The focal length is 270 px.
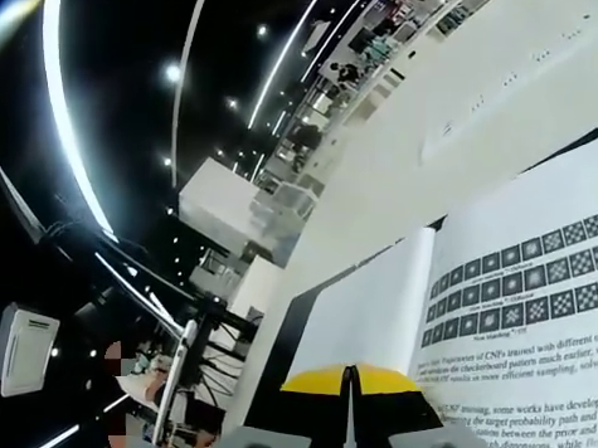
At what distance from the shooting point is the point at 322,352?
0.735 ft

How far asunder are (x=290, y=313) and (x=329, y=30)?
592.4 cm

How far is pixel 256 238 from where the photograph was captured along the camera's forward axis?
4.354 metres

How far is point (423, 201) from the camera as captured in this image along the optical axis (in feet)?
0.727

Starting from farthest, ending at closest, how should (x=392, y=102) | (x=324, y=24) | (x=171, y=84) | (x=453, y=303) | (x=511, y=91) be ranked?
(x=324, y=24)
(x=171, y=84)
(x=392, y=102)
(x=511, y=91)
(x=453, y=303)

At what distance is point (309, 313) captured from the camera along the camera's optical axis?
32.8 centimetres

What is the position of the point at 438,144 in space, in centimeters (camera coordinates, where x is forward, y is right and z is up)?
(25.9, 15.1, 9.4)

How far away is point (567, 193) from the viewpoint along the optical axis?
0.242 ft

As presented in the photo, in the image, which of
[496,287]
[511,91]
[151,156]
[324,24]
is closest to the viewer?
[496,287]

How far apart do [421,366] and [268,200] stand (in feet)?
12.442

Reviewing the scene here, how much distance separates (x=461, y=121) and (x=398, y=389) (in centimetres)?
27.1

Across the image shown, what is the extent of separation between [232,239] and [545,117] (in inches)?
185.73

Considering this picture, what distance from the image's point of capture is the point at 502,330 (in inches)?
2.98

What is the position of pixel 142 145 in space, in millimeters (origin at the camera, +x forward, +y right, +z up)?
(3089, -2172, 1106)

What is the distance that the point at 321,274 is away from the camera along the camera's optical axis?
378 mm

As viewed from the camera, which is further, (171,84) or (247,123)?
(247,123)

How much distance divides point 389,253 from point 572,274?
16.3cm

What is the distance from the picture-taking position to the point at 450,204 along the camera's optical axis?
180mm

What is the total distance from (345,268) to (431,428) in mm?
256

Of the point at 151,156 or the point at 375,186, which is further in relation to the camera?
the point at 151,156

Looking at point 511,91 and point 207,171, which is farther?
point 207,171

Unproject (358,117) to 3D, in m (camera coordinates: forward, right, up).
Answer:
(2.520, 0.564, 1.098)

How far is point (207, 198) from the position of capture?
4.511 metres
